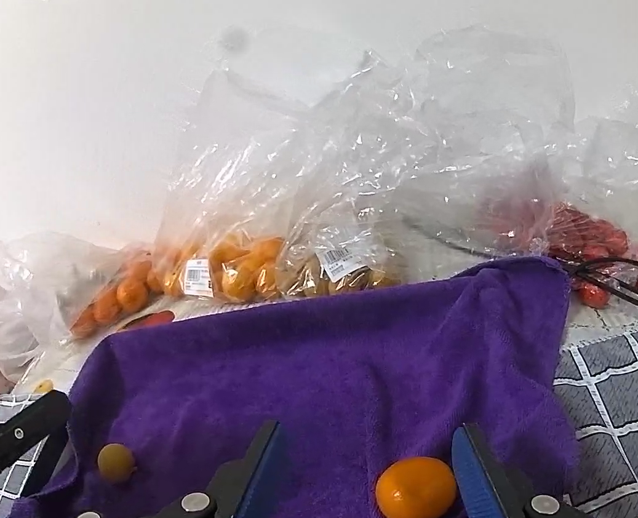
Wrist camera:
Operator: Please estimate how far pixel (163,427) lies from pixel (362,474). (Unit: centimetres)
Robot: 15.4 centimetres
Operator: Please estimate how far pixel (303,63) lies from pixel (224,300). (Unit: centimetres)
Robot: 25.1 centimetres
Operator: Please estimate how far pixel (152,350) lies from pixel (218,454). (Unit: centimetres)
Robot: 12.7 centimetres
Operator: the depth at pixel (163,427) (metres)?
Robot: 0.239 metres
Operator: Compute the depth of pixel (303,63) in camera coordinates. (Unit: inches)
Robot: 14.0 inches
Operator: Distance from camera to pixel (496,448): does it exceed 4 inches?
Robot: Yes
